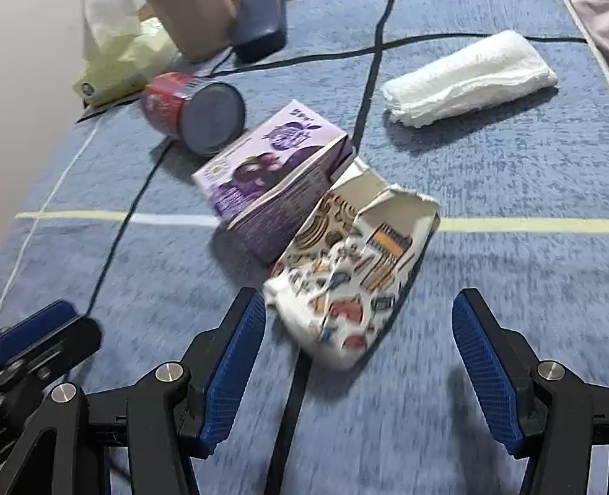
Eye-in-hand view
<question>Guess how far the purple box at (x=271, y=169) is from the lens. (in centimetres) No need to be exact.</question>
<answer>17</answer>
<question>Can you see the rolled white tissue? Answer yes or no.</question>
<answer>Yes.</answer>
<question>Range to the spot at pixel (x=440, y=304)? (in centimetres) No need to be exact.</question>
<answer>15</answer>
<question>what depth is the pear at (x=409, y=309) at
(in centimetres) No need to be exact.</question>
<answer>No pear in this image.</answer>
<question>For my depth test, please say which of the spot at pixel (x=367, y=42) and the spot at pixel (x=512, y=467) is the farther object.</question>
<answer>spot at pixel (x=367, y=42)</answer>
<question>what depth is the red can at (x=191, y=107) at
(in centimetres) No need to be exact.</question>
<answer>22</answer>
